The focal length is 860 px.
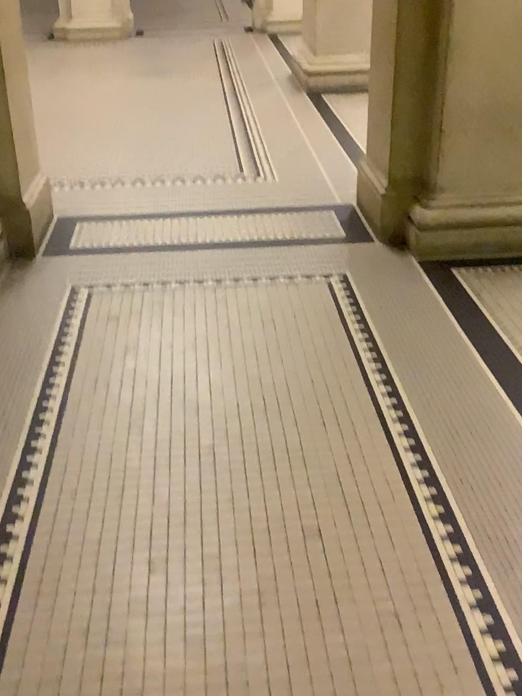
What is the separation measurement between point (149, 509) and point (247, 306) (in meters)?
1.37

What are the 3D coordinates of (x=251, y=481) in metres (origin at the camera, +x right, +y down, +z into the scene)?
(-0.03, 0.38, 2.51)

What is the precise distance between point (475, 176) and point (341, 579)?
2338 millimetres

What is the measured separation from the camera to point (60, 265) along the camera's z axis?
4.00 meters

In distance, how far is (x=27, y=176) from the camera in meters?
4.17

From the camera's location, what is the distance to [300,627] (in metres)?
2.01

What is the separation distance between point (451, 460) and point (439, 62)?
2006mm

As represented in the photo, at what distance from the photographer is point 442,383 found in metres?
3.02

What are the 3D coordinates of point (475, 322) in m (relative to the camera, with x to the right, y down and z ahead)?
(0.85, -0.10, 3.46)

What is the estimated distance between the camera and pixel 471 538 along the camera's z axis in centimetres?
228

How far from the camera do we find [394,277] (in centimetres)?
388

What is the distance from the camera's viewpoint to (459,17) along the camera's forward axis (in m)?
3.62

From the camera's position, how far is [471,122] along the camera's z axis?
12.4 feet

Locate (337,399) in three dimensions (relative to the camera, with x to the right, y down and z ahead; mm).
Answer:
(252, 171, 2911)

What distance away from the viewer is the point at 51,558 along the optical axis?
2.23m

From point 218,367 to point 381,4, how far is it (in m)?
2.07

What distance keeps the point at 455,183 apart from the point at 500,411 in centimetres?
146

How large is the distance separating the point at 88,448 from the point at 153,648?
842 millimetres
